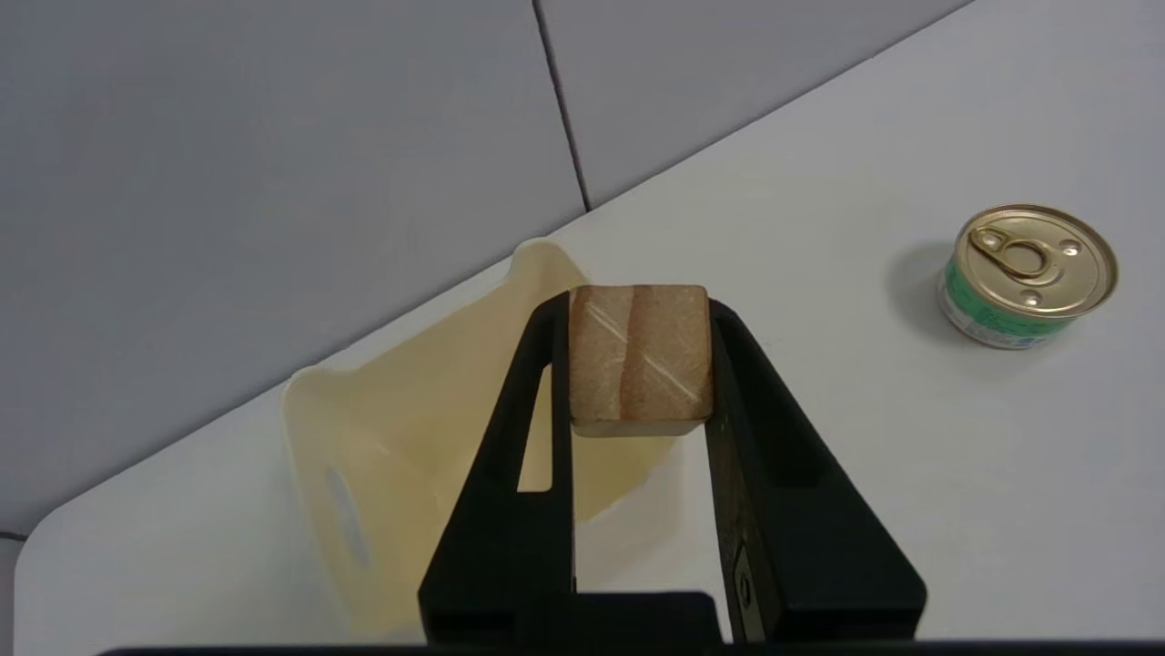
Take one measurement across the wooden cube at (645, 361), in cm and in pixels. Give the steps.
Physical span ~ 2.7 cm
Endpoints: (568, 361), (711, 361)
Apparent span = 711 - 568 = 143 px
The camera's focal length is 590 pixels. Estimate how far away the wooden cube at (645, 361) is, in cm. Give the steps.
Distance from the camera = focal length * physical span / apparent span = 590 * 2.7 / 143 = 11.1 cm
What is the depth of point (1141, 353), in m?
0.284
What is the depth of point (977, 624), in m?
0.242
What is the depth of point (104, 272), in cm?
26.1
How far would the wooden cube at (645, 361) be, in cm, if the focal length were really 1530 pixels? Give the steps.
Distance from the camera = focal length * physical span / apparent span = 1530 * 2.7 / 143 = 28.9 cm
